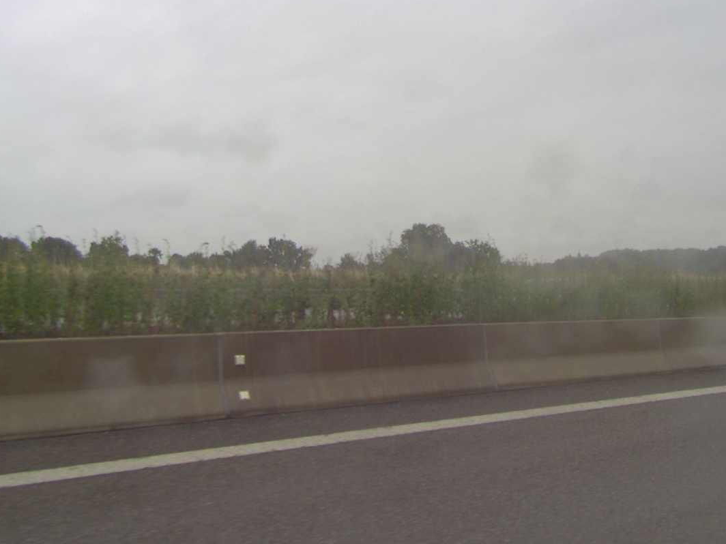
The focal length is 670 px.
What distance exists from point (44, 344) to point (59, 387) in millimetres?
392

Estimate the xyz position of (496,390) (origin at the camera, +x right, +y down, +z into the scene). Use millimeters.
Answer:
(1583, 1359, 8040)

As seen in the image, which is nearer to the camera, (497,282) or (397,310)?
(397,310)

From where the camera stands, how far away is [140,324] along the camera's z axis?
6.58 meters

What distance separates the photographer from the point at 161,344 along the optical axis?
6.42 metres

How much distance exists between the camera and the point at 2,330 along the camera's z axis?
647 centimetres

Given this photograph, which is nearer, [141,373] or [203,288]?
[141,373]

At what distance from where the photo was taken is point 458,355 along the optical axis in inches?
329

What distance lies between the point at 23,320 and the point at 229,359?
6.80 feet

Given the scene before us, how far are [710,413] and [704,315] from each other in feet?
15.4

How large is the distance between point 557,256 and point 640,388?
2.86 m

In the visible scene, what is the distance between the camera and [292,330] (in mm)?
7187

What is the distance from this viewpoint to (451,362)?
27.1 ft

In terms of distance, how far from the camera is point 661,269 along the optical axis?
39.3ft

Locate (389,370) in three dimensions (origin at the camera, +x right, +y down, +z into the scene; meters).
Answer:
(0.30, 1.09, 7.73)

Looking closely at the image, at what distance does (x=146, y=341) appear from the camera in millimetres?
6400

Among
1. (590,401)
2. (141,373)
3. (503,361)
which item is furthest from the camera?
(503,361)

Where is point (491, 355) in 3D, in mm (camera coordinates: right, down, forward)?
(1634, 1022, 8613)

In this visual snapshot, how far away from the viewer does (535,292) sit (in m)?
9.90

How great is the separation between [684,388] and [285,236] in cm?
538

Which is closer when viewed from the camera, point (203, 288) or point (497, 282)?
point (203, 288)

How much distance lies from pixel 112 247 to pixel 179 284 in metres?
1.26

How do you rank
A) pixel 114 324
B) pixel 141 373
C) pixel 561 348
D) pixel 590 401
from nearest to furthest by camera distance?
pixel 141 373, pixel 114 324, pixel 590 401, pixel 561 348
